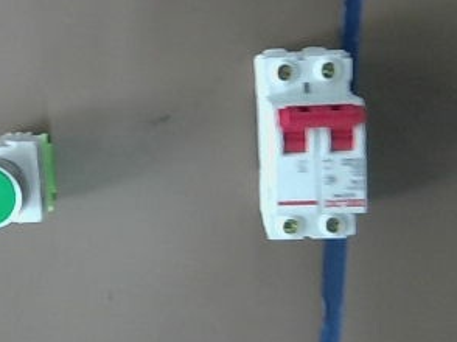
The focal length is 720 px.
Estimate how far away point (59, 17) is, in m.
0.34
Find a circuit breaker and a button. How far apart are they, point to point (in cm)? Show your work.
Circuit breaker: pixel (313, 145), depth ≈ 29.4 cm
Button: pixel (3, 188), depth ≈ 28.9 cm
Gap in the image plane ≈ 12.7 cm
Depth gap = 29.4 - 28.9 = 0.5 cm
Distance = sqrt(gap in the image plane^2 + depth gap^2) = sqrt(12.7^2 + 0.5^2) = 12.7 cm
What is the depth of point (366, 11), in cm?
32.8
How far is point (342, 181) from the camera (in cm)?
29.6
